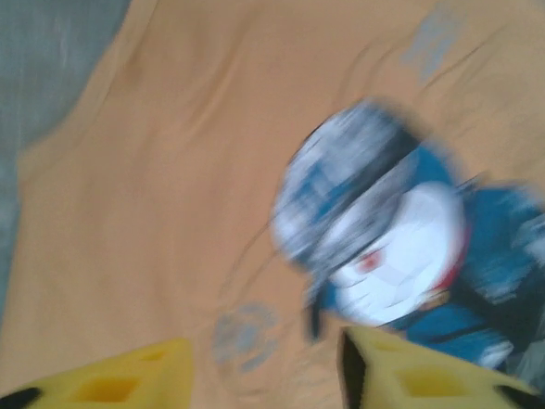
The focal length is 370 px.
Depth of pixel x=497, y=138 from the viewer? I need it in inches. 11.7 inches
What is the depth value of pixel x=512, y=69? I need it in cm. 29.6 centimeters
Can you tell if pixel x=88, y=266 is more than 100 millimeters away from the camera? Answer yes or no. Yes
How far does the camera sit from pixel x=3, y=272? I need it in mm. 191 millimeters
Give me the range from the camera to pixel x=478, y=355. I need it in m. 0.306 meters
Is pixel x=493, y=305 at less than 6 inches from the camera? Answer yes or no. No
